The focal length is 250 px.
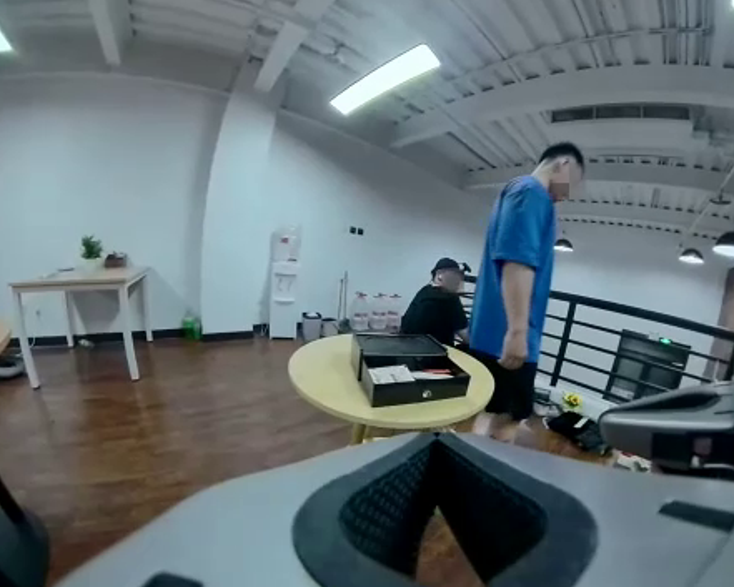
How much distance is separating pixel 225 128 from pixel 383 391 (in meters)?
2.94

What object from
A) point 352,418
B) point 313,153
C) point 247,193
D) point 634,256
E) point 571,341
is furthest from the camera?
point 634,256

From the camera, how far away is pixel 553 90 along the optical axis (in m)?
1.45

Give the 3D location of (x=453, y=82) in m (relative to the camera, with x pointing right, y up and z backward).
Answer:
(0.753, 2.211, -2.078)

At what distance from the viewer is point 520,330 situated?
667 millimetres

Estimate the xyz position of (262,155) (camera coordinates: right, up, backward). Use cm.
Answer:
(-114.3, 142.7, -250.5)

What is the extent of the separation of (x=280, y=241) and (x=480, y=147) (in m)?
3.06

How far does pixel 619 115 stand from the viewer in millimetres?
1258

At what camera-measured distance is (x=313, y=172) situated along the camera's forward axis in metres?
2.98

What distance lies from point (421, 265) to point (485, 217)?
2000mm

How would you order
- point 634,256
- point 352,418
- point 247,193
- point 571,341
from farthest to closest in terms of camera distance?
1. point 634,256
2. point 247,193
3. point 571,341
4. point 352,418

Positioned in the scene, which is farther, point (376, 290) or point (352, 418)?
point (376, 290)

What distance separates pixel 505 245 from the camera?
687 mm

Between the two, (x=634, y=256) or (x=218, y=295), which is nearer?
(x=218, y=295)

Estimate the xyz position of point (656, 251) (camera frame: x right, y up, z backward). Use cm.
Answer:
(587.1, 102.9, -303.3)

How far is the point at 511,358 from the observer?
0.68m

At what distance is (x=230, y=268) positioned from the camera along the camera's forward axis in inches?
101.98

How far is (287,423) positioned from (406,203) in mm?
3354

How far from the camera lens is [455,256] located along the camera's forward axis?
4.44 meters

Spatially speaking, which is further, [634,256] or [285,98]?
[634,256]

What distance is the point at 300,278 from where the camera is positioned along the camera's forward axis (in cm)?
314.4

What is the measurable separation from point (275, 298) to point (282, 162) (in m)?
1.53

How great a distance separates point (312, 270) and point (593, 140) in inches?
136.21
